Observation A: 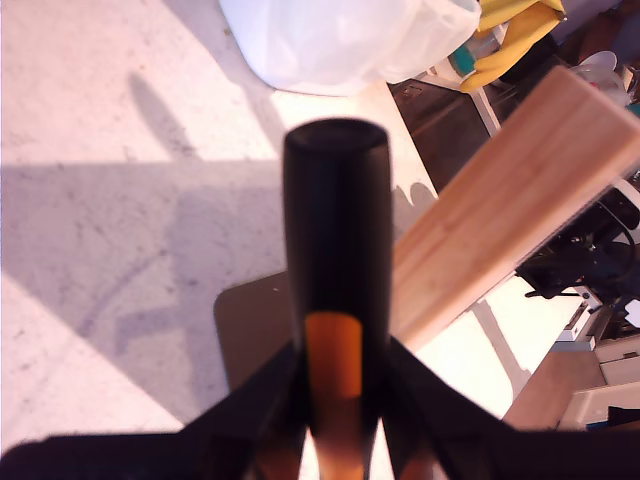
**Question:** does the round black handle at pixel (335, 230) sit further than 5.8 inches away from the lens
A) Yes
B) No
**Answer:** B) No

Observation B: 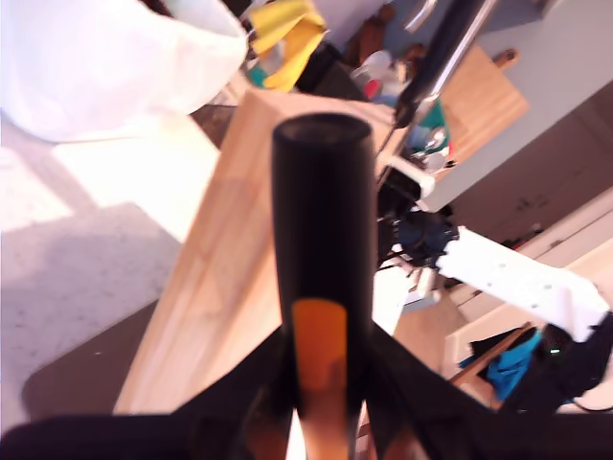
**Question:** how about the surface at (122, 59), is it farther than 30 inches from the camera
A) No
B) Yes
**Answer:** A) No

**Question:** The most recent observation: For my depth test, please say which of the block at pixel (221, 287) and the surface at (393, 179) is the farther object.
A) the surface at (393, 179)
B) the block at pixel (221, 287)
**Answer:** A) the surface at (393, 179)

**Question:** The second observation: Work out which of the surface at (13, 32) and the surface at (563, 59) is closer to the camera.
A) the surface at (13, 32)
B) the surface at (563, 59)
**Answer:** A) the surface at (13, 32)

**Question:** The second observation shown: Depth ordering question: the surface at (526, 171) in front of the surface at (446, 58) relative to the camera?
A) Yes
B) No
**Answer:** B) No

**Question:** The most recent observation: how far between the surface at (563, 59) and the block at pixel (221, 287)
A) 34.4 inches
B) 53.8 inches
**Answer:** B) 53.8 inches

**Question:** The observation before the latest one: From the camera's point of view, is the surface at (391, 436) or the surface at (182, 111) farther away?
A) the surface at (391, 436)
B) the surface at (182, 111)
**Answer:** B) the surface at (182, 111)

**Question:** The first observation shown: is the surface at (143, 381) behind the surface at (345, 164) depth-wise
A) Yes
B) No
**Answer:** A) Yes

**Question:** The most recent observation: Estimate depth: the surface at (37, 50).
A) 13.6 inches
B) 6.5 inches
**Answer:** A) 13.6 inches

